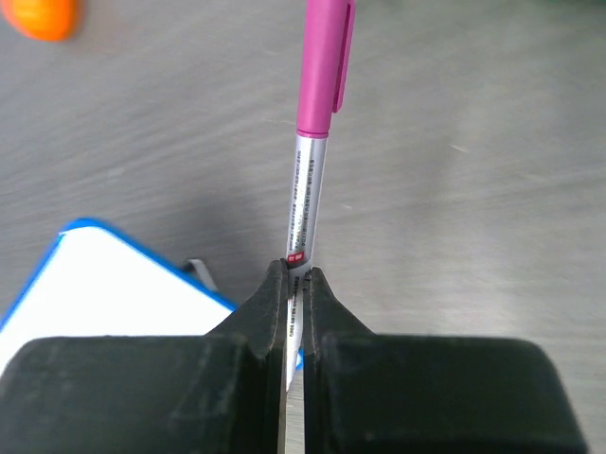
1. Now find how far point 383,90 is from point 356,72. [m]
Approximately 0.027 metres.
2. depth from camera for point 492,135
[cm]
The depth is 24.6 centimetres.
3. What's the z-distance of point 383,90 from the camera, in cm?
I'd say 27.8 centimetres.
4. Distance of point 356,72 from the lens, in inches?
Maybe 11.3 inches.
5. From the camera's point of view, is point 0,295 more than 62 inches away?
nope
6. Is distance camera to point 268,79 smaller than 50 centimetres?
yep
